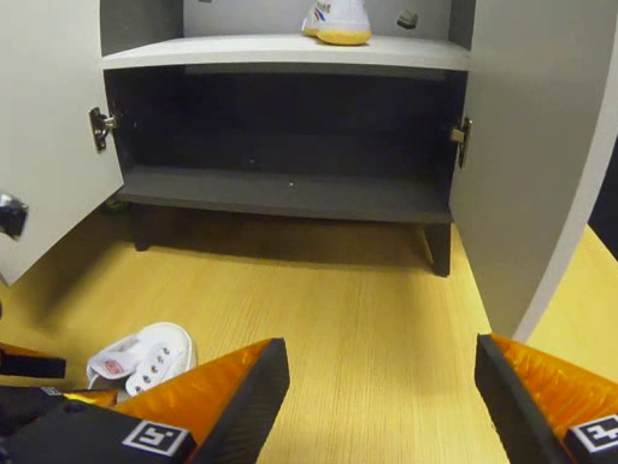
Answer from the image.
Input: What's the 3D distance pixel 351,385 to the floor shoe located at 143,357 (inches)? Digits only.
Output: 8.6
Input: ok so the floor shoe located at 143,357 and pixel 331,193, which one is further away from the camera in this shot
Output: pixel 331,193
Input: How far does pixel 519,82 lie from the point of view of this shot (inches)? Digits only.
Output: 8.9
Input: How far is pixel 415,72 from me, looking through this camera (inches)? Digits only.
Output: 25.7
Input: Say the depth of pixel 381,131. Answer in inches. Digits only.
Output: 28.2
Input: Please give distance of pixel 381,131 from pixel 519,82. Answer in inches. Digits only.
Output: 19.6
